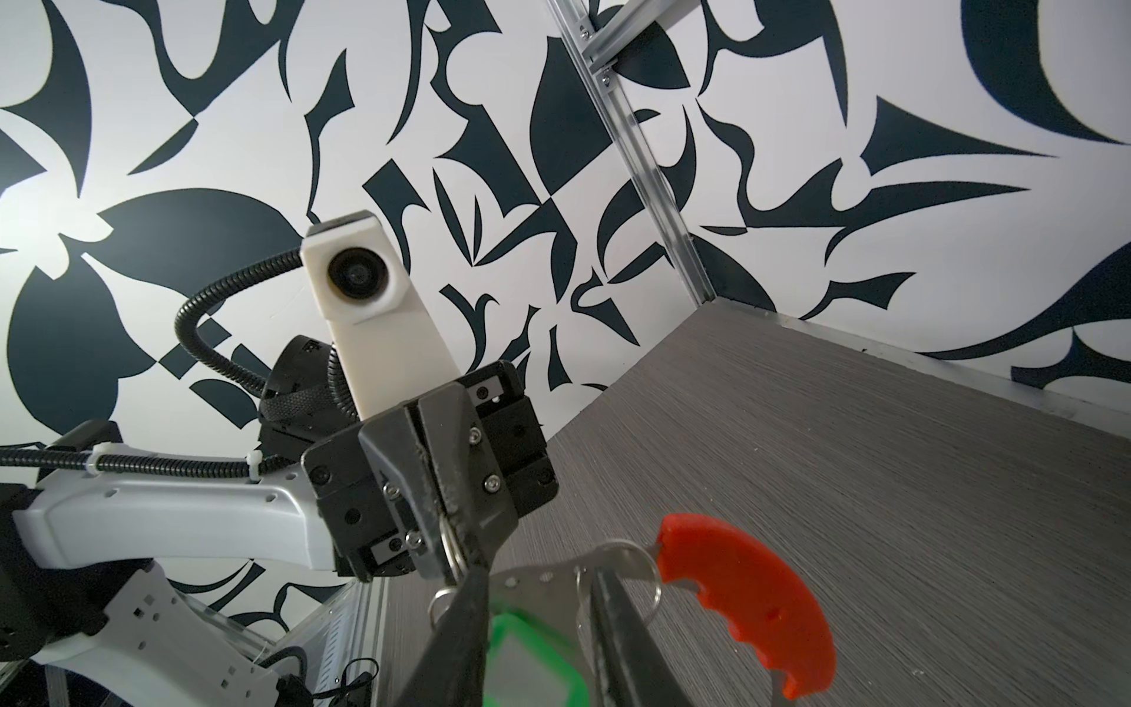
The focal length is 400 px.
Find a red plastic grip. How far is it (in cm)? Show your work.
Location: (751, 587)
Endpoints: (728, 621), (784, 563)
Size in pixels = √((784 - 728)² + (621 - 563)²) = 81 px
Actual size ≈ 2.2 cm
Distance = focal length · actual size / size in pixels = 400 · 2.2 / 81 = 10.9 cm
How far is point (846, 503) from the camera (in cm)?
34.6
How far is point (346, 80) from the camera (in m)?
0.509
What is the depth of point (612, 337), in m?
0.718
